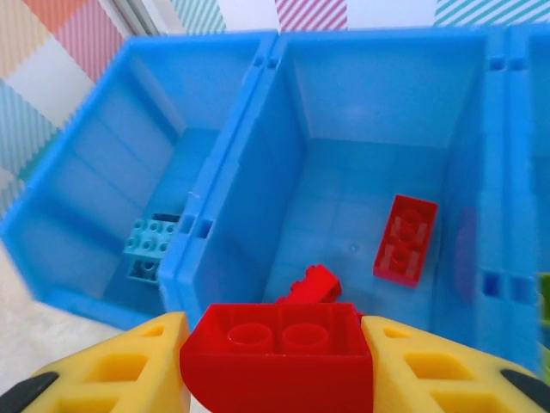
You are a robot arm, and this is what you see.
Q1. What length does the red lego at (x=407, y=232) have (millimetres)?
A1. 66mm

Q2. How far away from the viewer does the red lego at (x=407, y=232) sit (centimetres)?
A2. 24.9cm

